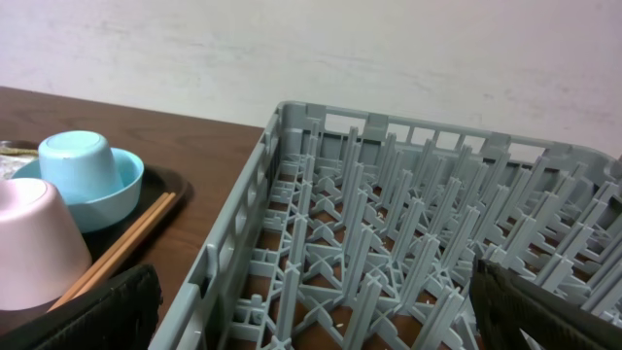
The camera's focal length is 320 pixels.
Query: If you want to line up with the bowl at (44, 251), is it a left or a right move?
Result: left
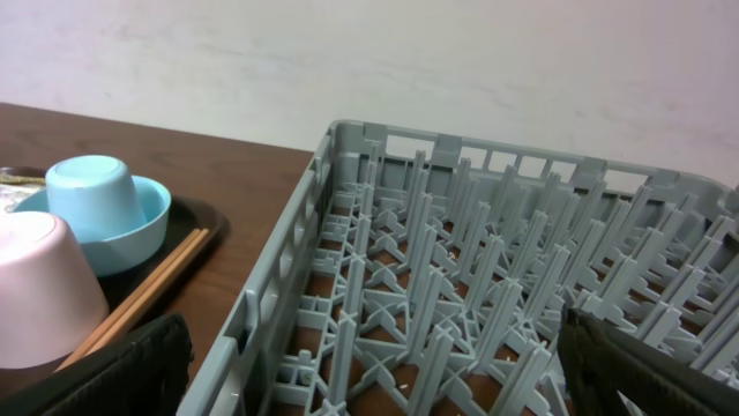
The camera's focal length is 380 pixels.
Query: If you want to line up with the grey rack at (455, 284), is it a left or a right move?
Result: right
